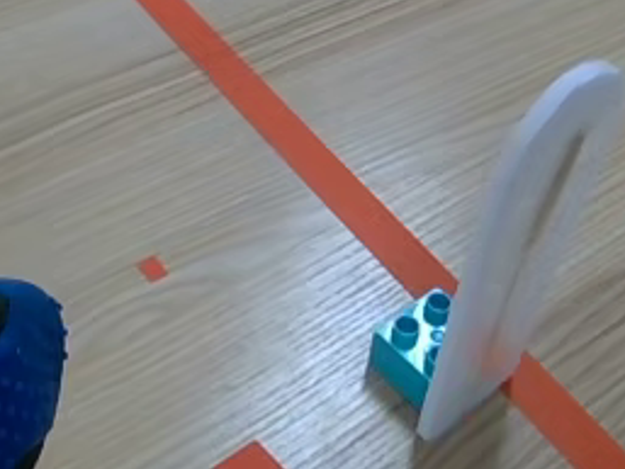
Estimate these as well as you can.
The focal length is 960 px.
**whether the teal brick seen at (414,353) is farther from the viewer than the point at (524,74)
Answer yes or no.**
no

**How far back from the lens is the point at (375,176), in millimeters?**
about 397 millimeters

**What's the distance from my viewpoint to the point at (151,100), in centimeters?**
about 41.3 centimeters

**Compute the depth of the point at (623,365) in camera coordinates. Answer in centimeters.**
about 34.7 centimeters

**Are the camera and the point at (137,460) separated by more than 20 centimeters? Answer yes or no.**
yes

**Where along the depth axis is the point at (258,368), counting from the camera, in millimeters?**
about 333 millimeters

